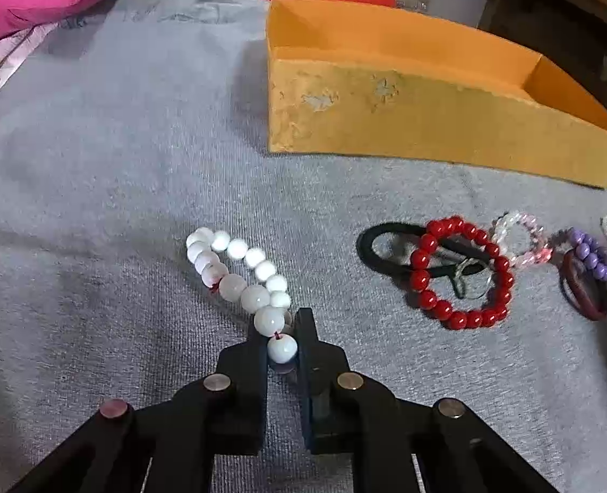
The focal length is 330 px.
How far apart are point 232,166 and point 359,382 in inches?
6.08

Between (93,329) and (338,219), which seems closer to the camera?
(93,329)

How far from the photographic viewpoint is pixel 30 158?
0.614 ft

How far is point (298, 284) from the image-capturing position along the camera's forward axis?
0.15 metres

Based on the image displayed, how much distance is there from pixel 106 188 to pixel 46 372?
117 mm

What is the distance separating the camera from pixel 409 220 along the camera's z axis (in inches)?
6.99

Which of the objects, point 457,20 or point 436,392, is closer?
point 436,392

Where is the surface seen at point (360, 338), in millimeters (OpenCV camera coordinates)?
(25, 40, 137)

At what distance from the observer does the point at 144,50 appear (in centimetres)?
30.7

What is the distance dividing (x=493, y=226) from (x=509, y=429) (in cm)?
11.9

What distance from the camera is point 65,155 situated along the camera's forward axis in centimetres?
19.1

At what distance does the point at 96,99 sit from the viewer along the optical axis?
23.8 cm

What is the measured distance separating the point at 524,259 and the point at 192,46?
0.38 metres

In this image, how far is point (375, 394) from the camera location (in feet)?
0.24

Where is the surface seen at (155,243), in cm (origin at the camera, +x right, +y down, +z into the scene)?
(-7.5, -0.1, 15.7)

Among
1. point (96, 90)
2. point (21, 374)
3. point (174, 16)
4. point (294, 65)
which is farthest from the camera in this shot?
point (174, 16)

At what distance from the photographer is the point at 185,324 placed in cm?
13.3

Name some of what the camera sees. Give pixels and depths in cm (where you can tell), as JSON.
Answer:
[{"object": "open orange box", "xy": [411, 106], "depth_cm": 17.4}, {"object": "red bracelet", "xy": [462, 273]}, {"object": "grey cloth", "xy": [88, 214], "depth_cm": 16.3}, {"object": "black hair tie", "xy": [390, 249]}, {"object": "white bead bracelet", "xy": [242, 276]}]
